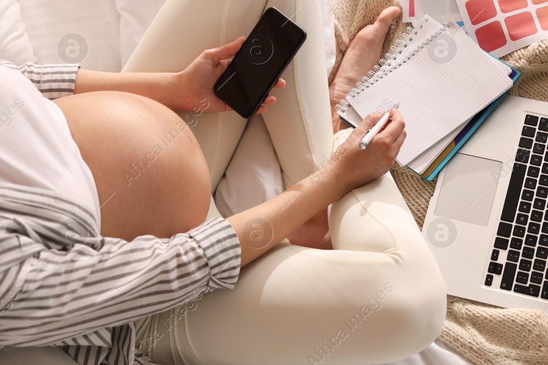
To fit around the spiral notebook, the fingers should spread 5.7 in.
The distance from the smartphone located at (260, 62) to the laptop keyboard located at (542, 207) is 14.8 in.
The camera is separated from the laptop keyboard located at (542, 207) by 30.1 in.
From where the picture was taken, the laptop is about 30.1 in away.
